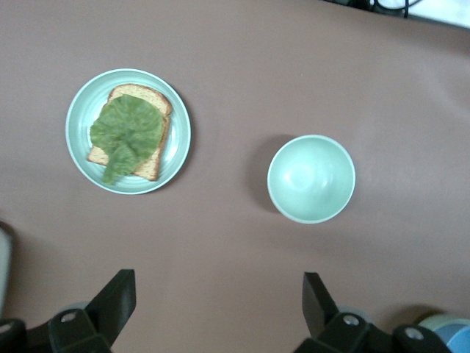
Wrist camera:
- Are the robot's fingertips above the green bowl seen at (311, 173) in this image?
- no
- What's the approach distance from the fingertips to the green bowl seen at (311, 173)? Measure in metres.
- 0.32 m
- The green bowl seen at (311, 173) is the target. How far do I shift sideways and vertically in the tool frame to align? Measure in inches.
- 5 in to the right, 2 in up
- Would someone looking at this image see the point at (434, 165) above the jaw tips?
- yes
